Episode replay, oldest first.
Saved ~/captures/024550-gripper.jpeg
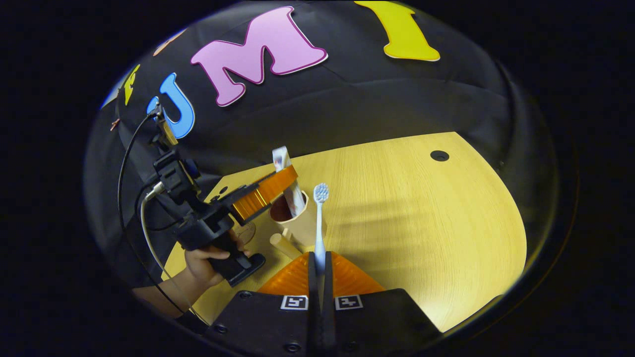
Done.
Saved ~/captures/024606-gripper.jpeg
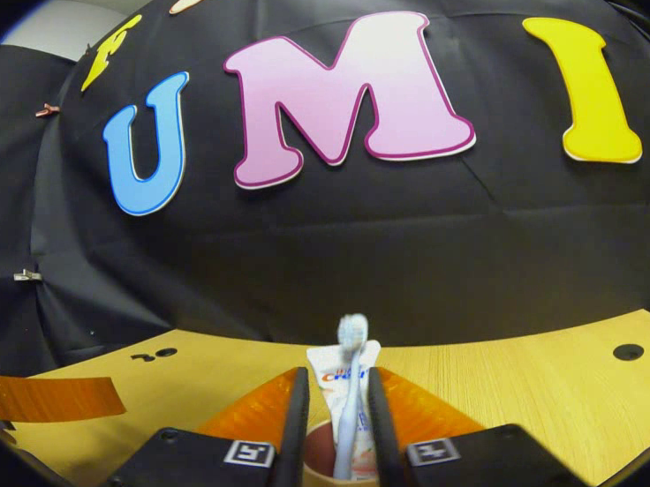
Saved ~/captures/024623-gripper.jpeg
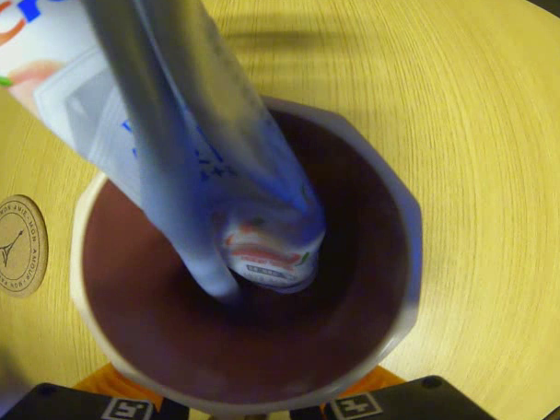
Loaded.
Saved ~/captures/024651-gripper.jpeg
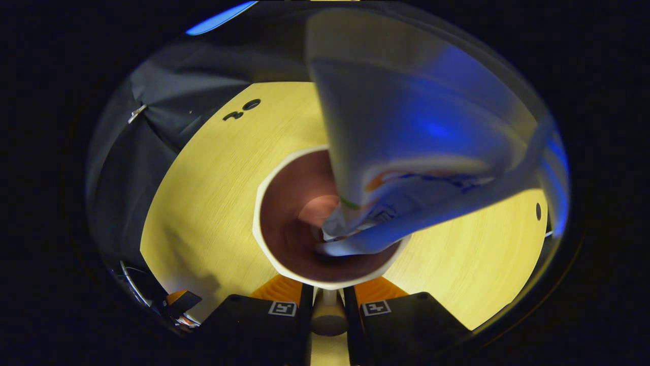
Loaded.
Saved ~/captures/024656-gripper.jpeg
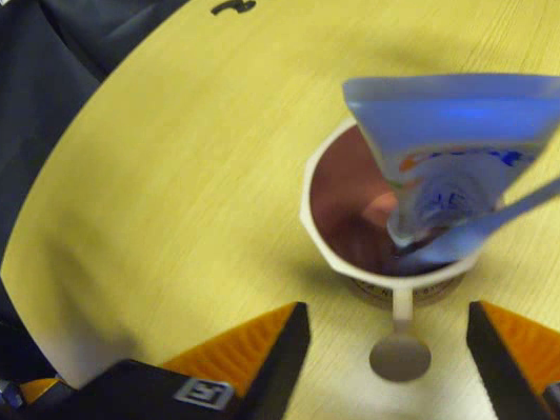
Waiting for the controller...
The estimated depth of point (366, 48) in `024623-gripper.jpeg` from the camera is 16cm.
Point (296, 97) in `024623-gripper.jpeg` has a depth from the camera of 16cm.
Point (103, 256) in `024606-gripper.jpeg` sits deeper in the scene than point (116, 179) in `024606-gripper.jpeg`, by 11cm.
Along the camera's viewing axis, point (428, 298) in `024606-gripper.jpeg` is 39cm out.
